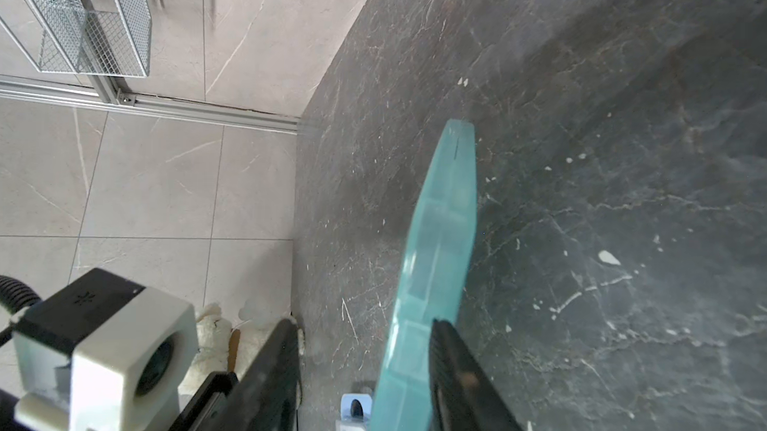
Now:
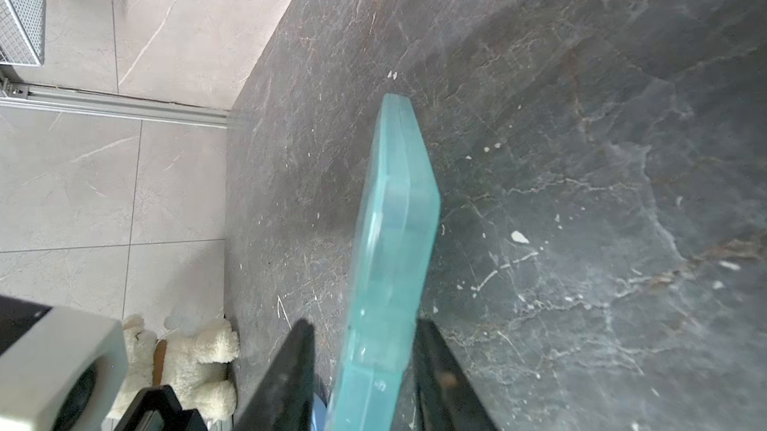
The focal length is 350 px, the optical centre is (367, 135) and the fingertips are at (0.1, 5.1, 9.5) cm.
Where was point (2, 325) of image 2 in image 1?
[111, 296]
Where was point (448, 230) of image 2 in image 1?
[524, 244]
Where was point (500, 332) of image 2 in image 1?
[585, 360]
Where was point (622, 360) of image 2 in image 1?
[744, 411]
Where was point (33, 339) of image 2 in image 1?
[130, 310]
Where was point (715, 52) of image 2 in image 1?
out of view
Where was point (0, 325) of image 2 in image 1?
[110, 296]
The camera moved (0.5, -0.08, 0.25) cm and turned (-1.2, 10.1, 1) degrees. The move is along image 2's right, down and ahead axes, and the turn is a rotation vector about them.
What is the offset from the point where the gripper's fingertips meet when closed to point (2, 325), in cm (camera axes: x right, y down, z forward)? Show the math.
Match in image 1: (111, 296)
Lens distortion: small
Without the rotation = (111, 296) rotated by (1.2, -10.1, -1) degrees = (8, 319)
Disparity in x = 8 - 2 = 6 px, too small to triangulate
Depth by eye ≈ 9.5 cm
Right of the camera ≈ -9.9 cm
Down from the camera ≈ 4.8 cm
Offset = (right, down, depth) - fingertips = (-9.9, 4.8, 9.5) - (0.1, 5.1, 9.5) = (-10.0, -0.3, 0.0) cm
Would the fingertips close on that exact spot? no
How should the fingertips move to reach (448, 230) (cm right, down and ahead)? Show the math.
Match in image 1: (524, 244)
Lens distortion: small
Without the rotation = (524, 244) rotated by (1.2, -10.1, -1) degrees = (456, 228)
Disparity in x = 456 - 448 = 8 px, too small to triangulate
Depth by eye ≈ 21.9 cm
Right of the camera ≈ 5.1 cm
Down from the camera ≈ 5.5 cm
Offset = (right, down, depth) - fingertips = (5.1, 5.5, 21.9) - (0.1, 5.1, 9.5) = (5.0, 0.4, 12.4) cm
Would the fingertips close on that exact spot? no
